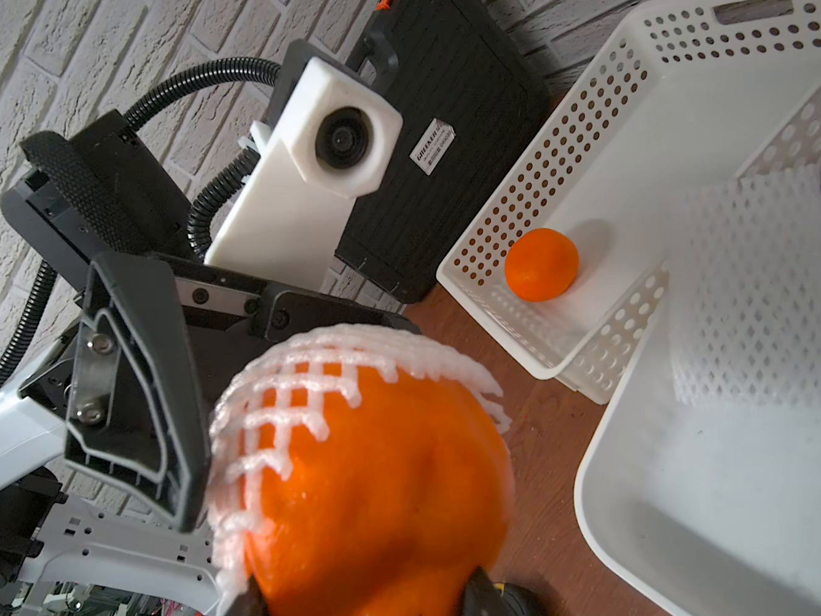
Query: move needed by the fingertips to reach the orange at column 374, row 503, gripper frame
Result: 0.0 centimetres to the right, 2.3 centimetres up, 0.2 centimetres forward
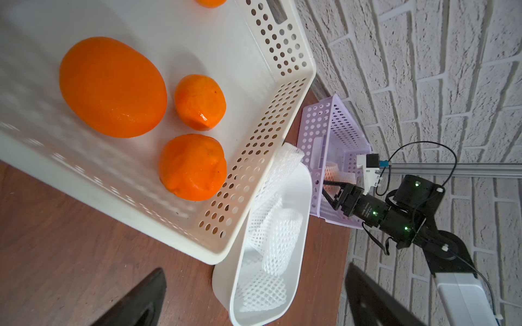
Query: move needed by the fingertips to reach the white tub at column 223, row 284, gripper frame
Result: 4.5 centimetres to the left, 15.3 centimetres down, 9.1 centimetres forward
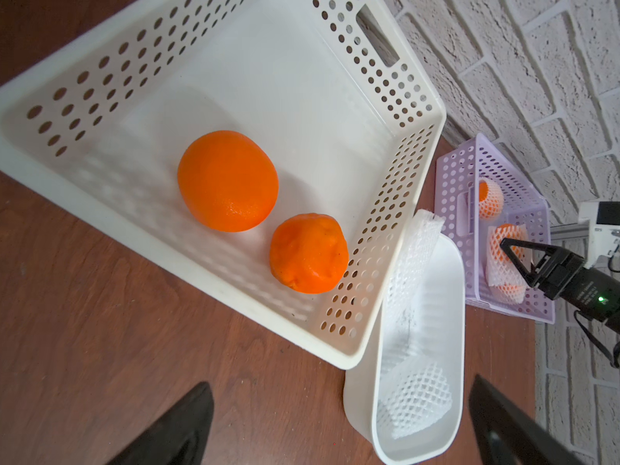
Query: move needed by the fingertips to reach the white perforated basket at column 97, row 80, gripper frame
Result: 15.2 centimetres to the left, 9.8 centimetres up, 12.4 centimetres forward
